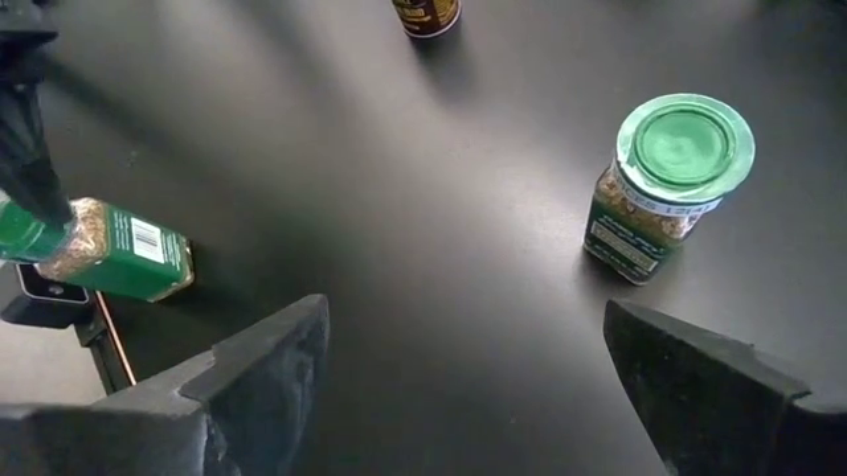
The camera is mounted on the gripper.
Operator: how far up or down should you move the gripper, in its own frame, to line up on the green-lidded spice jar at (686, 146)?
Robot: up by 34 millimeters
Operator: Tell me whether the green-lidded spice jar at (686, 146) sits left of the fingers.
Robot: no
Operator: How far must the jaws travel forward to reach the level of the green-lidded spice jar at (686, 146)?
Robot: 59 millimeters
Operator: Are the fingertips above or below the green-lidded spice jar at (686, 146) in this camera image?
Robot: below
